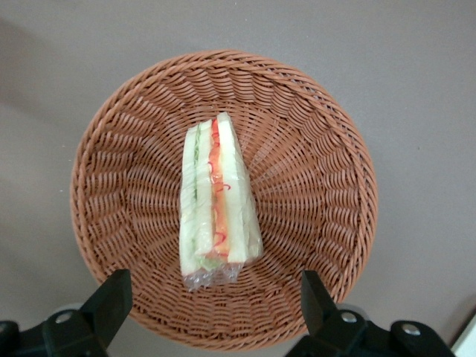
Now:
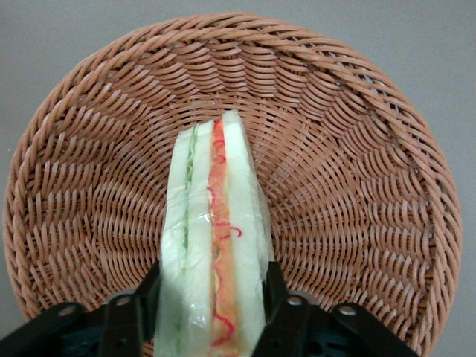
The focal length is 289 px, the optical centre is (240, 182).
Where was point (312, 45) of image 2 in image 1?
[274, 69]
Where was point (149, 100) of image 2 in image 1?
[166, 107]
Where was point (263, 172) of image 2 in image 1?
[248, 154]
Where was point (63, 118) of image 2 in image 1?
[111, 121]
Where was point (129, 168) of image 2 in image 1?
[153, 155]
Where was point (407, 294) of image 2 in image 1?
[348, 234]
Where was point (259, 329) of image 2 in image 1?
[242, 238]
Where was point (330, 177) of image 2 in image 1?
[295, 156]
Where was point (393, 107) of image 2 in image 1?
[329, 107]
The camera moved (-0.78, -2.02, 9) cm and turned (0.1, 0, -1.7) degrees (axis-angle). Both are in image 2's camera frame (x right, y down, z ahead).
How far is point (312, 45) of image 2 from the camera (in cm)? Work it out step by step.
Match in image 1: (274, 69)
Lens distortion: small
Without the rotation = (274, 69) rotated by (-0.1, 0, 1.7) degrees = (277, 71)
Disparity in x = 277 − 312 = -35 px
Pixels from centre = 277 − 240 = 37 px
Depth = (focal length × move right − pixels from centre × move ahead) / disparity = (289 × (-0.78) − 37 × 9) / (-35) = (-225.42 − 333) / (-35) = -558.42 / (-35) = 16.0 cm
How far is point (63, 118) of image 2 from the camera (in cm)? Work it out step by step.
Match in image 1: (111, 121)
Lens distortion: small
Without the rotation = (111, 121) rotated by (-0.1, 0, 1.7) degrees = (113, 118)
Disparity in x = 113 − 63 = 50 px
Pixels from centre = 113 − 240 = -127 px
Depth = (focal length × move right − pixels from centre × move ahead) / disparity = (289 × (-0.78) − (-127) × 9) / 50 = (-225.42 − (-1143)) / 50 = 917.58 / 50 = 18.4 cm
